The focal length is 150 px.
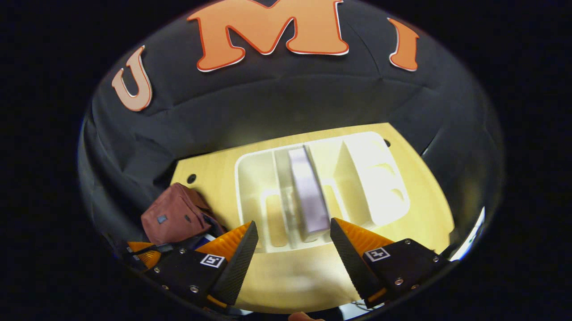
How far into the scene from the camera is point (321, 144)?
30.8cm

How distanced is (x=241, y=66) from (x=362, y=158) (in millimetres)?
365

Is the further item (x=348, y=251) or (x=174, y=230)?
(x=174, y=230)

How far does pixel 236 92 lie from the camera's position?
32.4cm

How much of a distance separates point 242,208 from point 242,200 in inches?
0.89

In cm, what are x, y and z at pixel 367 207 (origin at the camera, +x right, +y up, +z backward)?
(15.7, -9.6, -23.7)

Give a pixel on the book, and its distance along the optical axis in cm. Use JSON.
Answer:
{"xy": [308, 196], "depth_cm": 18.7}

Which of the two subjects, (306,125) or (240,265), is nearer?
(240,265)

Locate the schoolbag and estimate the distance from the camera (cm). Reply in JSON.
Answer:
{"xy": [174, 214], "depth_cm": 30.0}

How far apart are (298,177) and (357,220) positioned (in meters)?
0.226

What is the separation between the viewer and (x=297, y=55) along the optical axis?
239mm

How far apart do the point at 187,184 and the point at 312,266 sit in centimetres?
57.5

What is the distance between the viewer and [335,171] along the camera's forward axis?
0.405 m

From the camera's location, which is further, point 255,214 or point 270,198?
point 270,198

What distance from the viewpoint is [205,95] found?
30.7 cm

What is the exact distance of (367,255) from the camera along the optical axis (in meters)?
0.060

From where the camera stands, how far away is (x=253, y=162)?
32.3cm

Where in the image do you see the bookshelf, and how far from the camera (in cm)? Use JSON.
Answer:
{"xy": [375, 178], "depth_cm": 25.3}

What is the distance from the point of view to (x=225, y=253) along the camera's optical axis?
7.7 centimetres

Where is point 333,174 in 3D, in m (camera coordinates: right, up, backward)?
(0.141, -0.035, -0.417)
